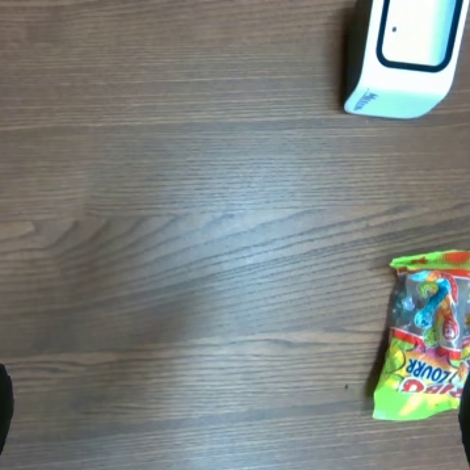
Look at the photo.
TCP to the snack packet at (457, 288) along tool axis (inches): 11
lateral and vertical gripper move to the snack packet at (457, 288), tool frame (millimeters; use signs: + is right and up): [+219, -152]
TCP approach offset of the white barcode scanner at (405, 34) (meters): 0.35
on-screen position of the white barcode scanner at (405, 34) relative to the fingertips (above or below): above
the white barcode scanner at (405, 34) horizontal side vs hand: right
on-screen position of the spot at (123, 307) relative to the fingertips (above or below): above
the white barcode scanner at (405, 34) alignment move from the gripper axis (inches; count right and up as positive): [+6, +3]
